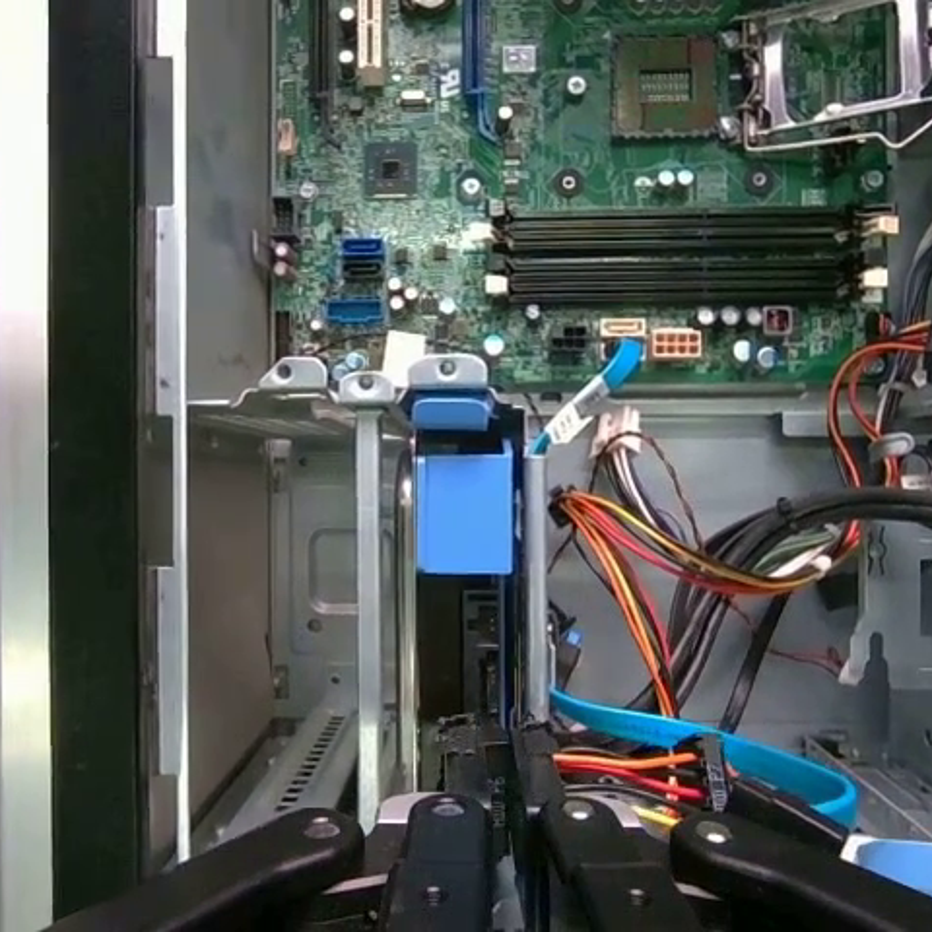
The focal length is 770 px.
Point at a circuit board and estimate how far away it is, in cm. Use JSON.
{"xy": [404, 156], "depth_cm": 30.9}
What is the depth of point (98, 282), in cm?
15.7
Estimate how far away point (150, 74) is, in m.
0.160
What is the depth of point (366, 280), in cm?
30.8
